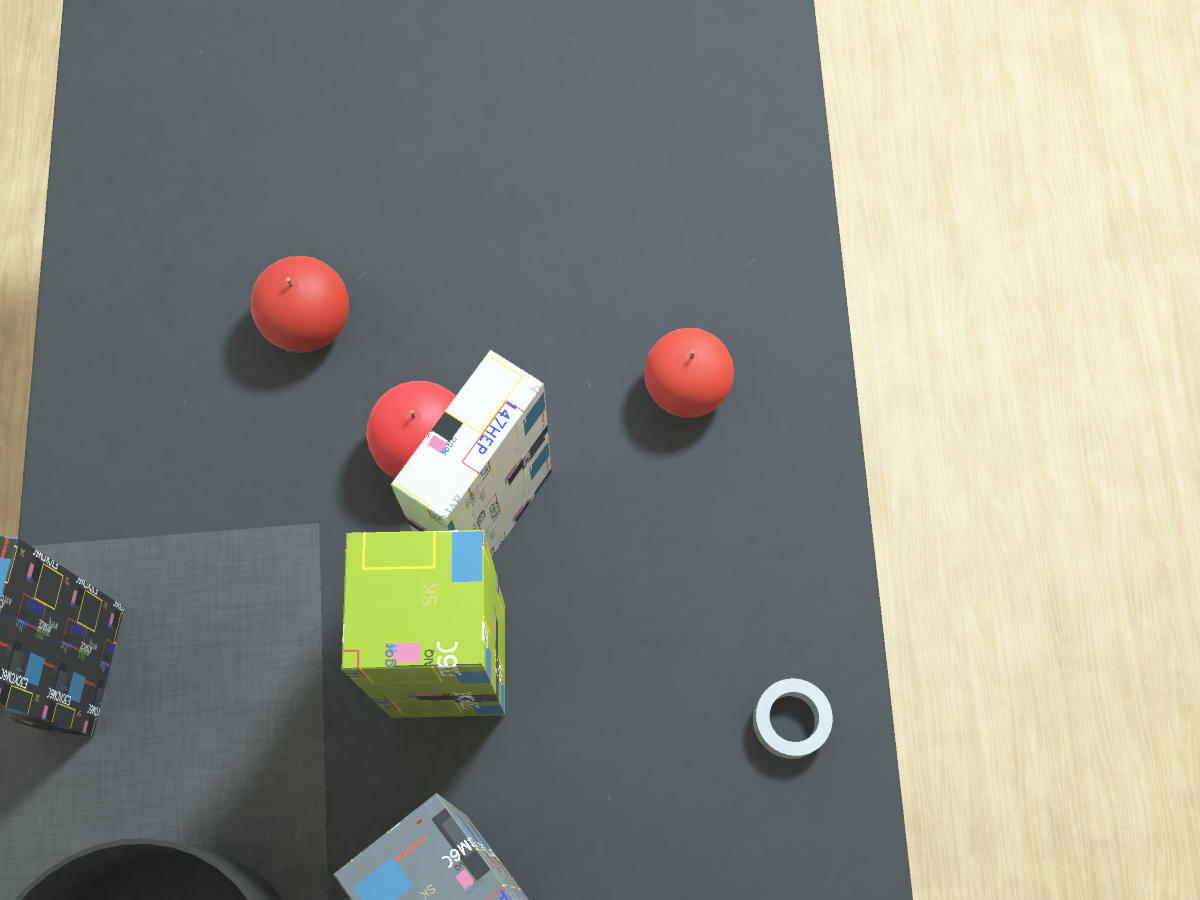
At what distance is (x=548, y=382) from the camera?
0.991 meters

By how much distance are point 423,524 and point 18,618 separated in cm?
23.0

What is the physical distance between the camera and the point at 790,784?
0.906 m

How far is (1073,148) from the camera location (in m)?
1.732

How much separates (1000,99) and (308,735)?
1.254 metres

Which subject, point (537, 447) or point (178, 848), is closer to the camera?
point (178, 848)

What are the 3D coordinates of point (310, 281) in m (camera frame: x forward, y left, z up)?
(0.948, 0.196, 0.114)

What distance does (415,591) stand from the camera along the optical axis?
743 millimetres

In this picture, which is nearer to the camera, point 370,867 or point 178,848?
point 370,867

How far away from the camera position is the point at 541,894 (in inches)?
34.79

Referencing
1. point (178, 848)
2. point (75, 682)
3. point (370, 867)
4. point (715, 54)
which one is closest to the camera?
point (370, 867)

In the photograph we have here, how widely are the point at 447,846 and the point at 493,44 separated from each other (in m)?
0.630

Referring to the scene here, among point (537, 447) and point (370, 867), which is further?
point (537, 447)

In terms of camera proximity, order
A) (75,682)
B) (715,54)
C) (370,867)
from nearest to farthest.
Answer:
(370,867) < (75,682) < (715,54)

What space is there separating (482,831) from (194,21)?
2.126 feet

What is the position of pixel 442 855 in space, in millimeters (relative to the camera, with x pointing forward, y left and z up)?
(706, 79, -204)

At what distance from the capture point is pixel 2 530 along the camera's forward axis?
157.1 centimetres

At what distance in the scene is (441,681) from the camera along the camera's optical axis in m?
0.776

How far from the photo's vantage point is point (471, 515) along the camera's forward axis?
2.719 feet

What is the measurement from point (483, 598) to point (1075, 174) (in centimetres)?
124.4

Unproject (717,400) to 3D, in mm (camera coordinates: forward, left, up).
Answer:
(949, -80, 34)

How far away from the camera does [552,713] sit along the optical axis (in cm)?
91.9

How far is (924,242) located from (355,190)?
871 mm
